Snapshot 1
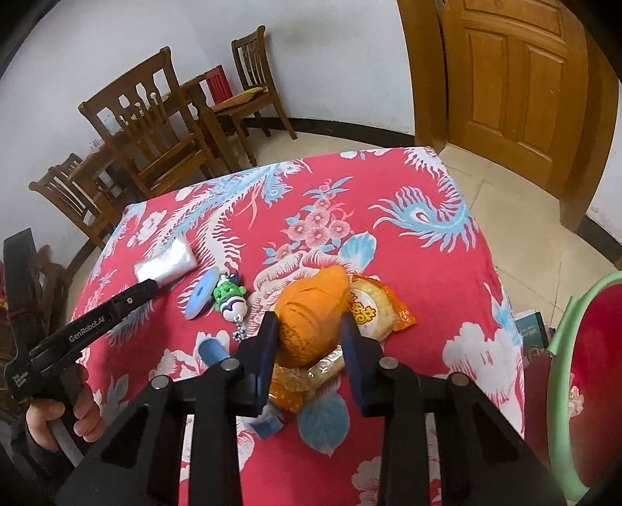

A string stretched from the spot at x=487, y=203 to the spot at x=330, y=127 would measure 1108 mm.
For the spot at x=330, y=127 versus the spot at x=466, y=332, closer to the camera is the spot at x=466, y=332.
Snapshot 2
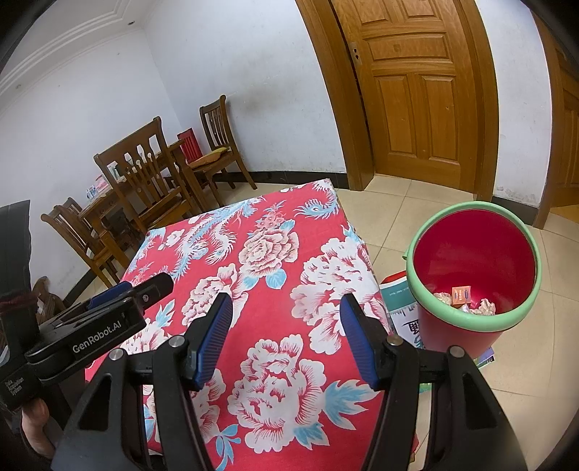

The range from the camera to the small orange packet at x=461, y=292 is 384 mm.
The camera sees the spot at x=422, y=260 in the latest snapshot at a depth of 357 mm.
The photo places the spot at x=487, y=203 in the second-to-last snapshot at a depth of 834 mm.
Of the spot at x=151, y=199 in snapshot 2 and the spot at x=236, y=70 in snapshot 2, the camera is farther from the spot at x=236, y=70 in snapshot 2.
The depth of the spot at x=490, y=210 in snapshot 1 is 809 mm.
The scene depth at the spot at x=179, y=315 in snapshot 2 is 317 mm.
